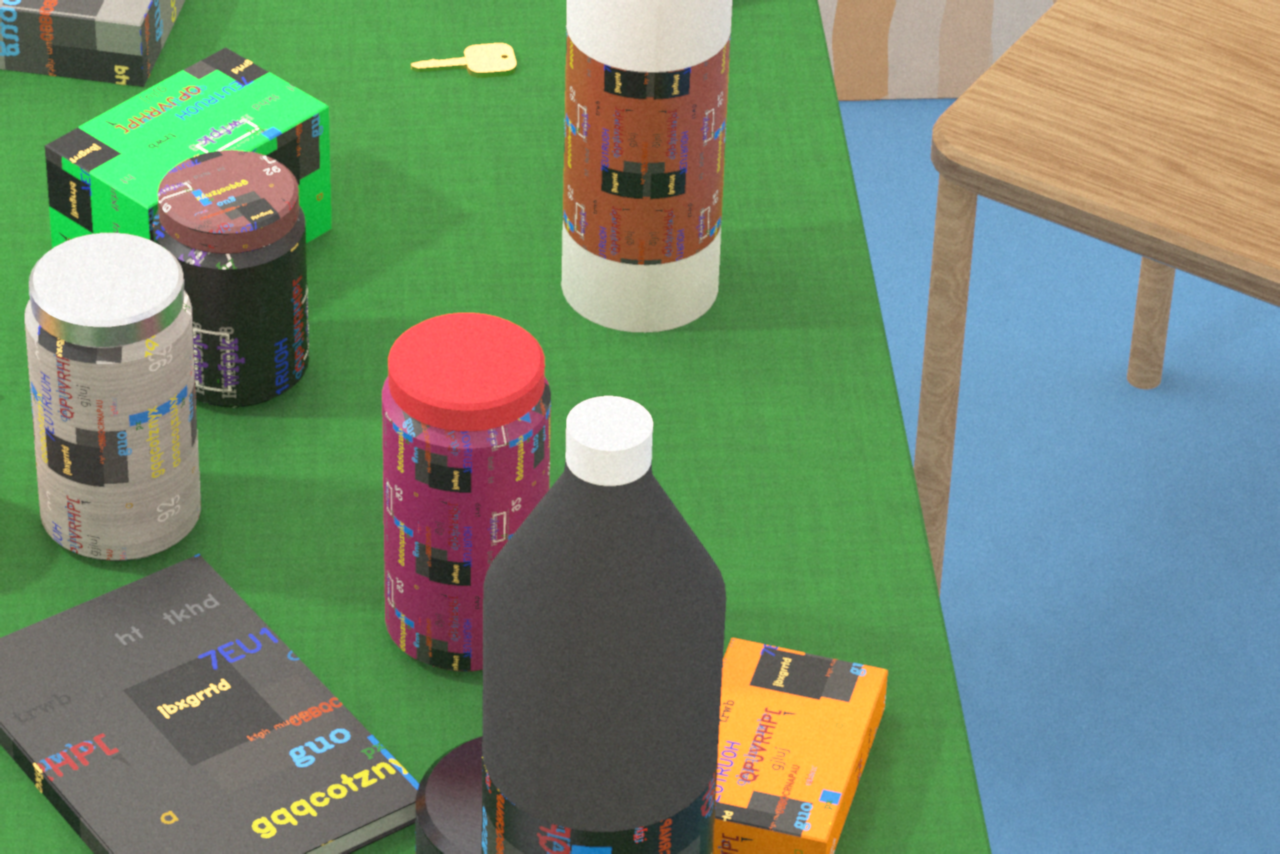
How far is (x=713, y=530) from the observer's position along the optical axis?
1940 millimetres

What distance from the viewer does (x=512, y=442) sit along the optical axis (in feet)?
5.84

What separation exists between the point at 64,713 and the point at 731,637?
293 millimetres

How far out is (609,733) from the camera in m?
1.54

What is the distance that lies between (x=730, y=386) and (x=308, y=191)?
23.2 centimetres

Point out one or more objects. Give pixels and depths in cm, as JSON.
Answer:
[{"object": "box", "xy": [791, 747], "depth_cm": 179.6}]

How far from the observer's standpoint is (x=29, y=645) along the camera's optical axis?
1.85 metres

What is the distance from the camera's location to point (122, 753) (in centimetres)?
179.8

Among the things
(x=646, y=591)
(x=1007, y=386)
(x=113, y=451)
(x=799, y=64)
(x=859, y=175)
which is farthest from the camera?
(x=859, y=175)

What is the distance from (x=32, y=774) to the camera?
1.80 meters

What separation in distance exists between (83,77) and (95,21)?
0.120ft

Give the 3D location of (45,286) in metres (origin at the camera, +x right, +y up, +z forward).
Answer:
(-0.255, 0.060, 1.843)

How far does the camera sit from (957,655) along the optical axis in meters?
3.23

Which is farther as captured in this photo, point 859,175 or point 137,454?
point 859,175

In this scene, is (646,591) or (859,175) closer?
(646,591)

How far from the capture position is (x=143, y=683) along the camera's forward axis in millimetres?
1831

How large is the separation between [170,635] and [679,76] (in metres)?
0.35

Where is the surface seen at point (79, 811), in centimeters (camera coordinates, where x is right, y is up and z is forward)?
(-23.1, -15.8, 177.0)
